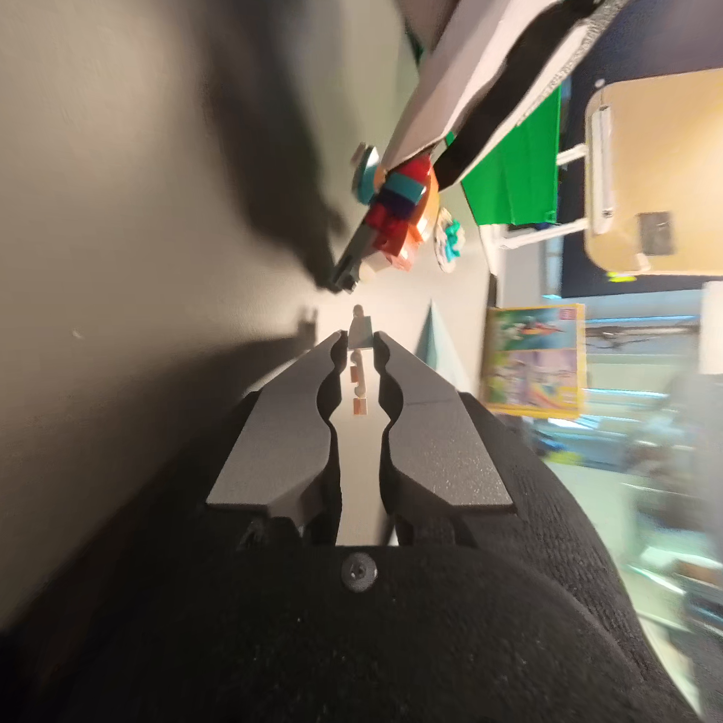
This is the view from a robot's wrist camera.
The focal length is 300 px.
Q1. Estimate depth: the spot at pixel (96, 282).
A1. 7.7 centimetres

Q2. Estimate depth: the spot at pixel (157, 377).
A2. 9.0 centimetres

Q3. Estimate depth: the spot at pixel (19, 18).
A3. 6.5 centimetres

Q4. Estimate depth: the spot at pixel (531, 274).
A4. 405.7 centimetres

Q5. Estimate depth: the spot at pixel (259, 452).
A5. 7.6 centimetres

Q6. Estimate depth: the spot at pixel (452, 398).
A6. 9.3 centimetres

